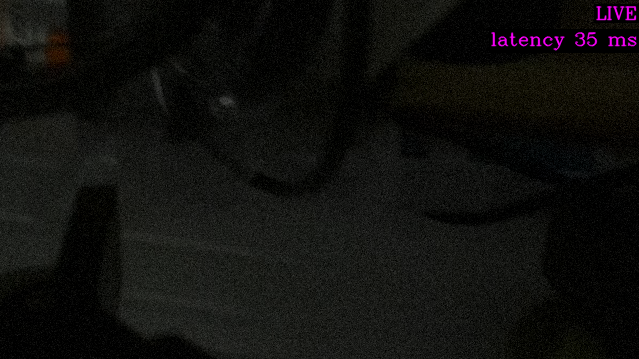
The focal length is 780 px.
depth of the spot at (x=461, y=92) 356 mm
